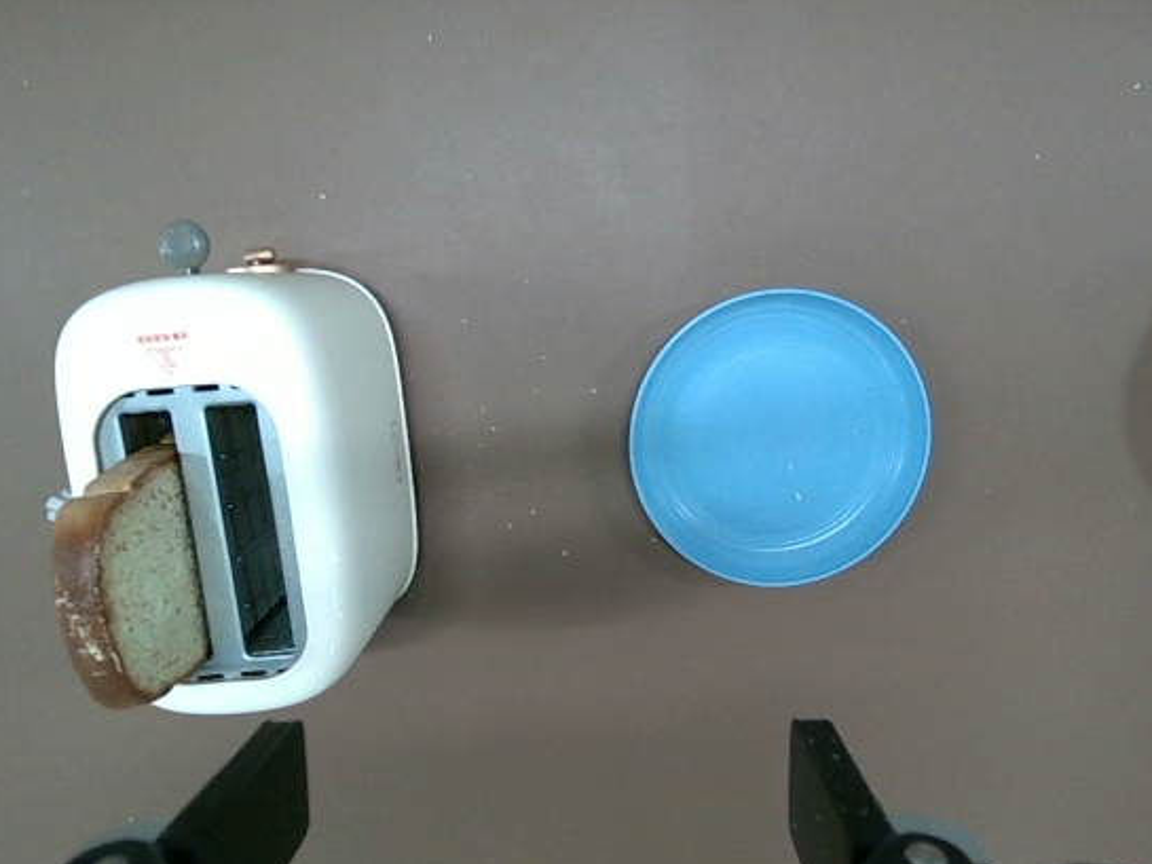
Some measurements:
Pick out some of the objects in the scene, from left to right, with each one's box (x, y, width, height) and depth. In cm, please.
1. bread slice: [53, 444, 156, 264], 34.8 cm
2. white toaster: [55, 222, 361, 492], 38.9 cm
3. blue plate: [630, 289, 302, 298], 55.3 cm

